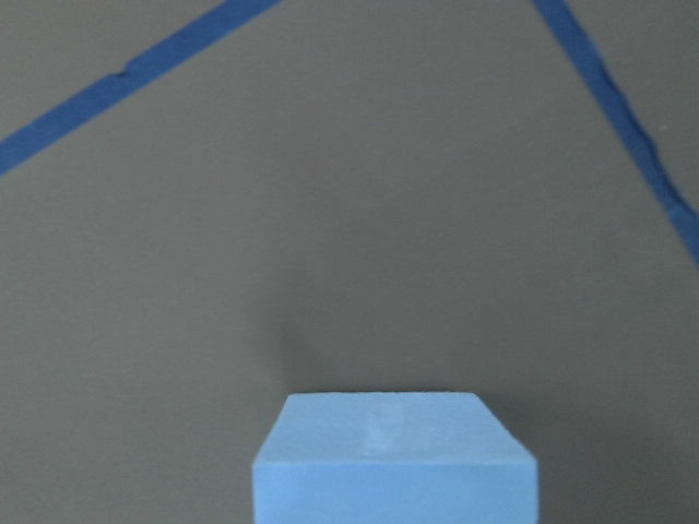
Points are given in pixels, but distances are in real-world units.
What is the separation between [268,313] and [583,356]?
11.1 cm

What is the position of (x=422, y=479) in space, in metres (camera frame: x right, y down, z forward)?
(0.017, 0.049, 0.115)

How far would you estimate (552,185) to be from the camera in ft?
0.58

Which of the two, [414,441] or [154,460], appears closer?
[414,441]

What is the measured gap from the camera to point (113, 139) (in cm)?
17.4

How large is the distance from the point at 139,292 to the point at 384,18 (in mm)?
127

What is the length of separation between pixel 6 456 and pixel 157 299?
7.6 centimetres

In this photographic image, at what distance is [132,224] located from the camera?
0.571 feet

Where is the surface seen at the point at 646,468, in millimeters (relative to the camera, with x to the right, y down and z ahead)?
(105, 72, 178)

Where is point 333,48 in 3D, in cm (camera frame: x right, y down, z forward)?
(-0.5, -7.4, 17.5)

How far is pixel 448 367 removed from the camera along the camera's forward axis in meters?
0.18

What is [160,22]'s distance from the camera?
0.17 metres

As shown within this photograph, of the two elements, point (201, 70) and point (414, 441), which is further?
point (201, 70)

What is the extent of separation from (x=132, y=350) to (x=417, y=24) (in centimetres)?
14.9

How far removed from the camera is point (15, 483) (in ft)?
0.57

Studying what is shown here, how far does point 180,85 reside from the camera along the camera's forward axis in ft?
0.57

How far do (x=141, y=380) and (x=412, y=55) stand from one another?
0.15 meters

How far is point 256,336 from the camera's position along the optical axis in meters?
0.17

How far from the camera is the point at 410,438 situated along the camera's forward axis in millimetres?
132

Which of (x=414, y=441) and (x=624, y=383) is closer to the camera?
(x=414, y=441)
